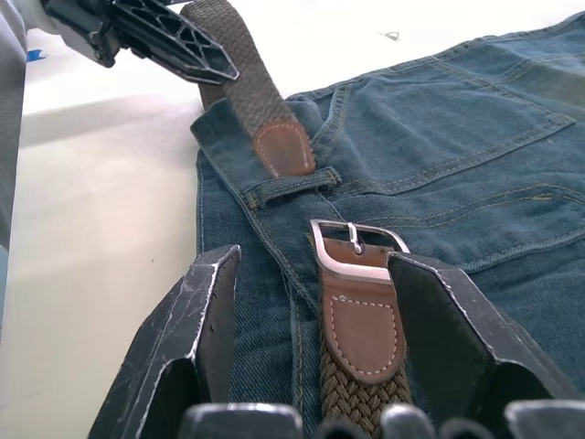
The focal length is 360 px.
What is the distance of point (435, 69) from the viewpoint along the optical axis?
331 mm

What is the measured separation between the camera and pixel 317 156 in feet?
0.735

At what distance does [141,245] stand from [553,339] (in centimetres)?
19.5

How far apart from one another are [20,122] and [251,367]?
315mm

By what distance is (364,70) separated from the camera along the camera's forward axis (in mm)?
350

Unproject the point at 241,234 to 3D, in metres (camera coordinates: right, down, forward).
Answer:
(-0.027, 0.008, 0.185)

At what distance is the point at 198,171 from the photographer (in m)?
0.229

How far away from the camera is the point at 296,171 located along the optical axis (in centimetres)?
20.7

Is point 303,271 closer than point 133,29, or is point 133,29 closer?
point 303,271

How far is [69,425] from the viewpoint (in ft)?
0.428

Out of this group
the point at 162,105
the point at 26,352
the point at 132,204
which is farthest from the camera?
the point at 162,105

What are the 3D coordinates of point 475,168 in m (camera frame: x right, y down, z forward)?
(0.112, -0.030, 0.218)

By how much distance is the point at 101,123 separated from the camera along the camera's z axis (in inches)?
11.80

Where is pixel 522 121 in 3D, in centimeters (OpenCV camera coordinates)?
(16.5, -7.0, 25.6)

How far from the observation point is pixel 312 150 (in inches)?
8.99

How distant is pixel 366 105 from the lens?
0.281 m

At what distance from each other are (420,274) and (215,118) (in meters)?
0.201

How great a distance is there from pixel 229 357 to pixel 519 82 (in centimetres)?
33.9

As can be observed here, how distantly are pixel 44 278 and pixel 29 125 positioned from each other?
19.2 centimetres

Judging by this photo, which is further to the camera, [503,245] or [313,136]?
[313,136]

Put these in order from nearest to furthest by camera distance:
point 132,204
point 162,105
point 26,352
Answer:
point 26,352 → point 132,204 → point 162,105

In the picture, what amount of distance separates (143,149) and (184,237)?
0.343 ft

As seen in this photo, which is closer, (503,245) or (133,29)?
(503,245)
